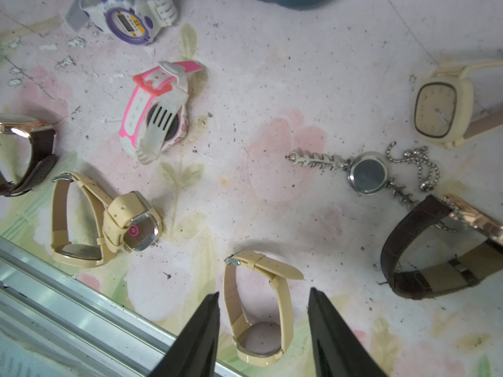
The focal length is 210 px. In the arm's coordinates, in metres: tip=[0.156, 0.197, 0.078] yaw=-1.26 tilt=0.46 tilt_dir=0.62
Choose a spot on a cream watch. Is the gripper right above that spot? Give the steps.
Cream watch: at (259, 313)
Going straight down, the gripper lands at: (273, 264)
Gap right in the picture: about -0.014 m
Gap up in the picture: about -0.049 m
Picture right, in the arm's axes = (cos(yaw), sin(yaw)) = (cos(-1.26), sin(-1.26)) = (0.306, -0.952)
Picture up, in the arm's axes = (-sin(yaw), cos(yaw)) = (0.952, 0.306)
Move = gap right * picture right + gap up * picture up = -0.014 * (0.306, -0.952) + (-0.049) * (0.952, 0.306) = (-0.051, -0.002) m
Target = tip + move = (0.156, 0.197) + (-0.051, -0.002) = (0.105, 0.195) m
Distance to move = sqrt((-0.051)^2 + (-0.002)^2) = 0.051 m
Lined up (within 0.02 m)? 0.051 >= 0.02, so no
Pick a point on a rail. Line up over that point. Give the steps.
Rail: at (61, 303)
Going straight down, the gripper lands at: (273, 264)
Gap right in the picture: about -0.206 m
Gap up in the picture: about -0.061 m
Picture right, in the arm's axes = (cos(yaw), sin(yaw)) = (cos(-1.26), sin(-1.26)) = (0.306, -0.952)
Picture up, in the arm's axes = (-sin(yaw), cos(yaw)) = (0.952, 0.306)
Move = gap right * picture right + gap up * picture up = -0.206 * (0.306, -0.952) + (-0.061) * (0.952, 0.306) = (-0.121, 0.177) m
Target = tip + move = (0.156, 0.197) + (-0.121, 0.177) = (0.035, 0.374) m
Distance to move = sqrt((-0.121)^2 + 0.177^2) = 0.214 m
Lined up to begin with (within 0.02 m)? 0.214 >= 0.02, so no
